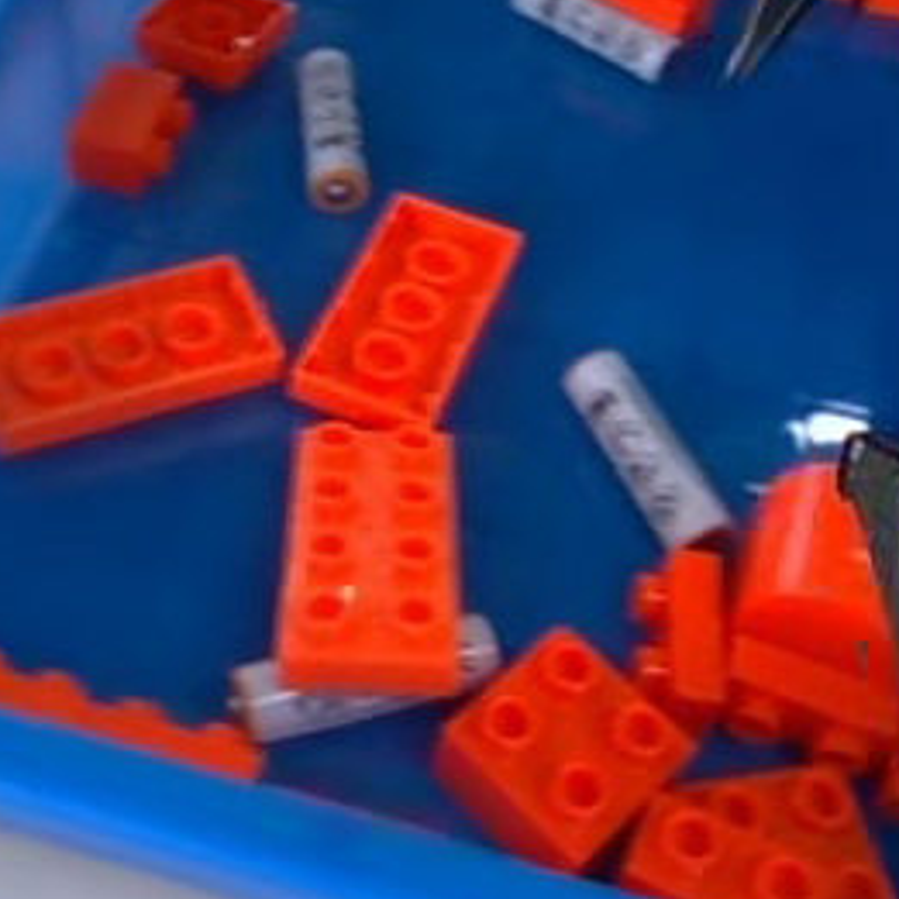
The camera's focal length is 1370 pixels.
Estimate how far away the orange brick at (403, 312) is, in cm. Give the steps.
Physical size ≈ 2.9 cm
Opposite edges: (343, 283), (470, 346)
Size in the image = √((470 − 343)² + (346 − 283)²) = 142 px
Depth = focal length × physical size ÷ size in the image = 1370 × 2.9 ÷ 142 = 28.0 cm
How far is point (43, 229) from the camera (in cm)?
30.3
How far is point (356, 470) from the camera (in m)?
0.252
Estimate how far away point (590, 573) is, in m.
0.255
